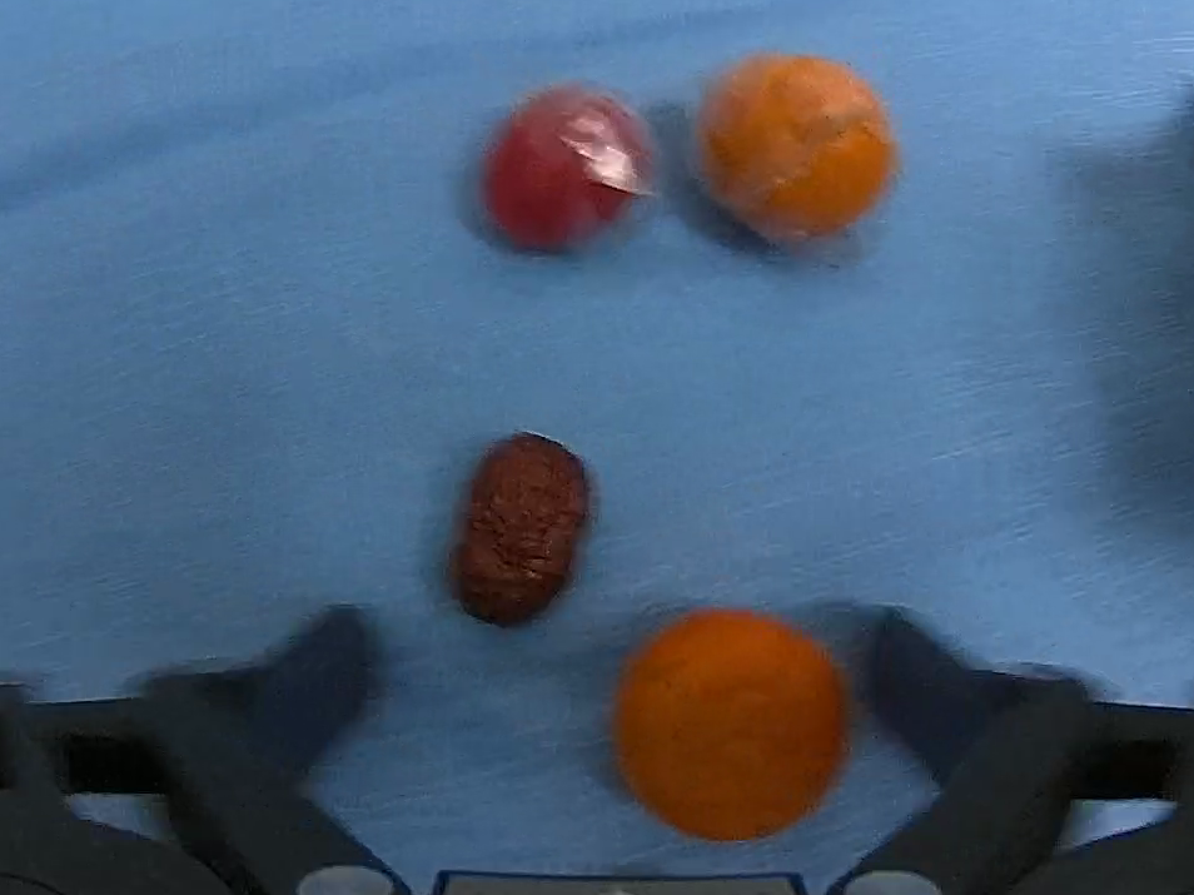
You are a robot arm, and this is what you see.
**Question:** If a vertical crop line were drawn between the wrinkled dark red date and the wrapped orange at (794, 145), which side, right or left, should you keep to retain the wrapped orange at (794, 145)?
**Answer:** right

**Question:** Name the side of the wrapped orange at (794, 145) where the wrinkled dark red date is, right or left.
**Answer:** left

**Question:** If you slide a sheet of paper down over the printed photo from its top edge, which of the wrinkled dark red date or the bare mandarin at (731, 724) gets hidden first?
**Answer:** the wrinkled dark red date

